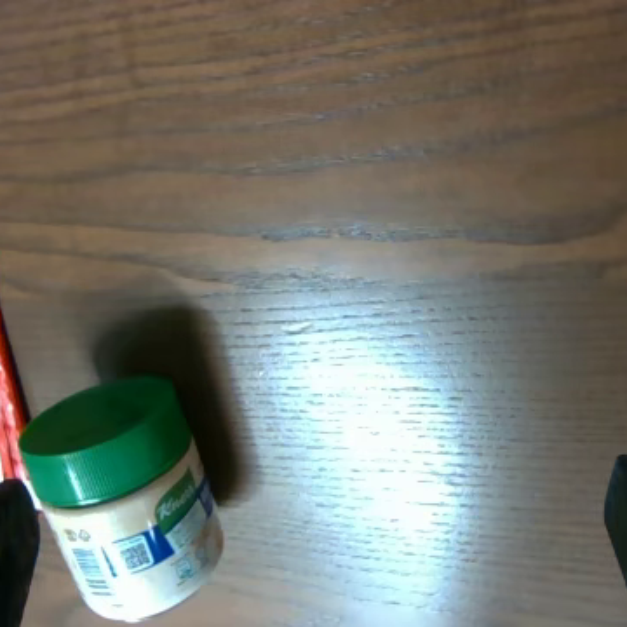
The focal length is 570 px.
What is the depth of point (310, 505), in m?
0.27
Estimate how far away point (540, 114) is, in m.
0.18
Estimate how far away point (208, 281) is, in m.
0.24
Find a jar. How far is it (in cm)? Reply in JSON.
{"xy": [108, 446], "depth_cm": 21.1}
